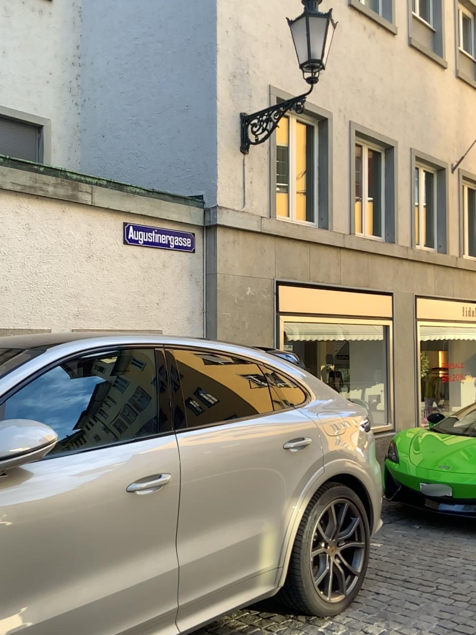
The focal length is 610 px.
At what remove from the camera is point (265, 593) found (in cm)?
324

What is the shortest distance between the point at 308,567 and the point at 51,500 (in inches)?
67.6

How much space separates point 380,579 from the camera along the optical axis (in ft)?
13.2

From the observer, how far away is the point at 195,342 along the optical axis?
3191 millimetres

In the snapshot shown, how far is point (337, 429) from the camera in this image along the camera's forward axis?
3675mm

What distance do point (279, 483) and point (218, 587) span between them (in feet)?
1.98

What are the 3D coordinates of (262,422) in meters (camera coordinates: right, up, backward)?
(0.13, -0.56, -3.27)

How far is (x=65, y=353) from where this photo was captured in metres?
2.66

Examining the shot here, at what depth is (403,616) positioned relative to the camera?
3.45 meters

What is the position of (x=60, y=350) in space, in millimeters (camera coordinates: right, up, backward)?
(-774, -146, -2660)

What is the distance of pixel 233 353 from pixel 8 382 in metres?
1.35

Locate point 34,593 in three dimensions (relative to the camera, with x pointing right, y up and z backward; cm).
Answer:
(-73, -99, -220)

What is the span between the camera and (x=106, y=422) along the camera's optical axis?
10.00ft

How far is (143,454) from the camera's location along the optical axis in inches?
104

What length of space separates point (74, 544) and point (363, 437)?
218 centimetres

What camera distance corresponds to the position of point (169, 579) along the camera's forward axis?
267 cm

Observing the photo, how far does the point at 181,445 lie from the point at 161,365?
1.39 ft
